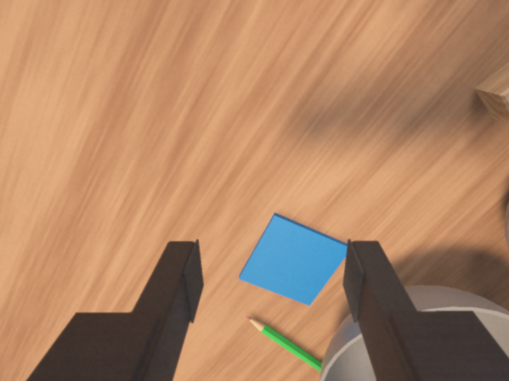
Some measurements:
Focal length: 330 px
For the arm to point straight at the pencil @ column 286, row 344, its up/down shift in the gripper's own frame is 17.9 centimetres down.
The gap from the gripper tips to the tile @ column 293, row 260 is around 14.7 centimetres.
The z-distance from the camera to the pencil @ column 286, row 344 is 30.4 centimetres.
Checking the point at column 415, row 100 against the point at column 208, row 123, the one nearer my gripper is the point at column 208, row 123.
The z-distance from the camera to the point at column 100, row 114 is 21.5 centimetres.
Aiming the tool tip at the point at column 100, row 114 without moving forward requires 11.3 centimetres to the left and 3.1 centimetres up.
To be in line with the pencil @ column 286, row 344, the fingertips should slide 1.4 centimetres to the right.
